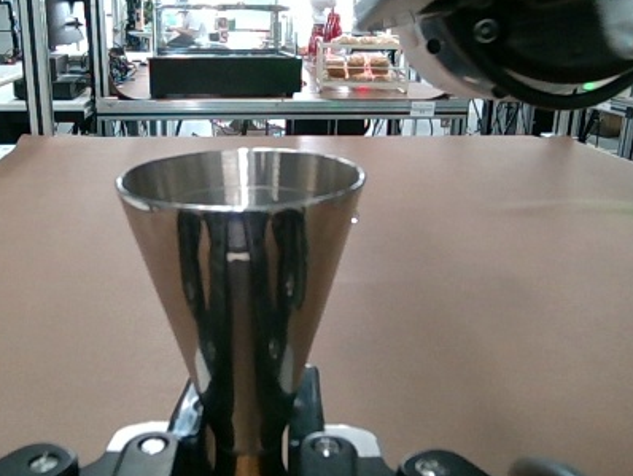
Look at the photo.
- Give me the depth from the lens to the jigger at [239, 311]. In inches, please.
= 4.6
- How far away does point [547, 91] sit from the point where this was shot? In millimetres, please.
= 211
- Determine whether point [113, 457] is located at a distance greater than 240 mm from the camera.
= no
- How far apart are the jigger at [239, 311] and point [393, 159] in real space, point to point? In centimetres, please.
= 107.4
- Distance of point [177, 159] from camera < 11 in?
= yes
